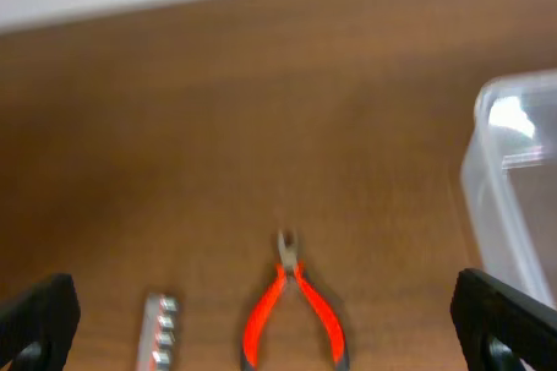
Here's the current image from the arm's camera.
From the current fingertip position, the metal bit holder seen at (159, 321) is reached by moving 3.3in to the left, 7.1in down and 5.8in forward.
